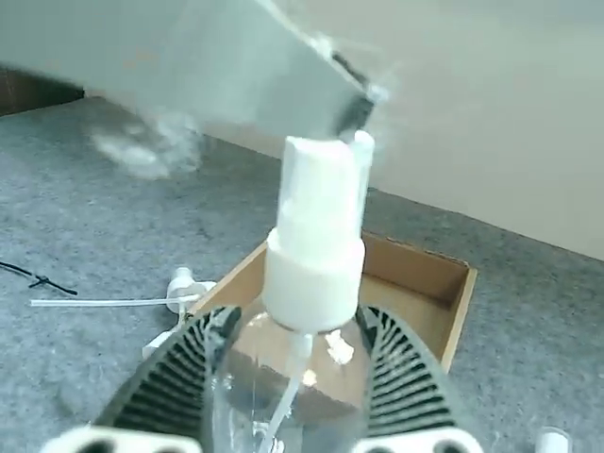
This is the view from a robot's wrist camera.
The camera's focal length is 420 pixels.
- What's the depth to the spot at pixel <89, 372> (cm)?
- 26.9 cm
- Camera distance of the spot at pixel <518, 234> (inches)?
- 18.0 in
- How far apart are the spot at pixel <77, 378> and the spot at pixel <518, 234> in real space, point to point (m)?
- 0.422 m
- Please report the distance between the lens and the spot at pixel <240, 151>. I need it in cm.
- 58.0 cm
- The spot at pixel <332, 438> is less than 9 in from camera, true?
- yes
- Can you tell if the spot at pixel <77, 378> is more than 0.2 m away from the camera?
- yes
